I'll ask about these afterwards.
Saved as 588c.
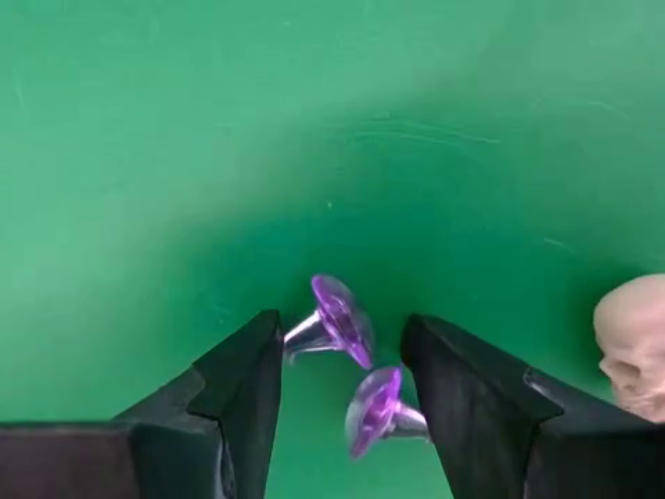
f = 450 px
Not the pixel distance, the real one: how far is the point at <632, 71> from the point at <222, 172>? 8.7 cm
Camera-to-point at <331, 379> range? 11.4 cm
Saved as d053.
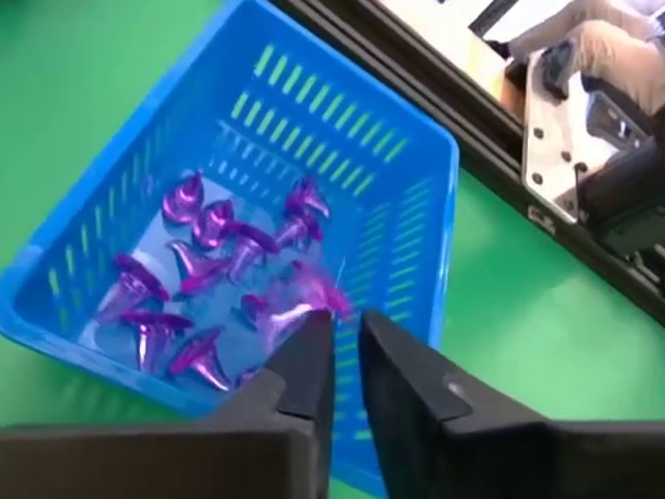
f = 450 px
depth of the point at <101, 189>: 10.6 cm
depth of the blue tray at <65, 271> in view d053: 10.6 cm
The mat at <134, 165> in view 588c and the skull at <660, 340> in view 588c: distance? 11.7 cm
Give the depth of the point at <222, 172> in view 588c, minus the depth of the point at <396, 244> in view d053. -9.4 cm
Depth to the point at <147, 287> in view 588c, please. 10.4 cm
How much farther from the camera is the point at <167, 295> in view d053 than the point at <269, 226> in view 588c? 4.8 cm
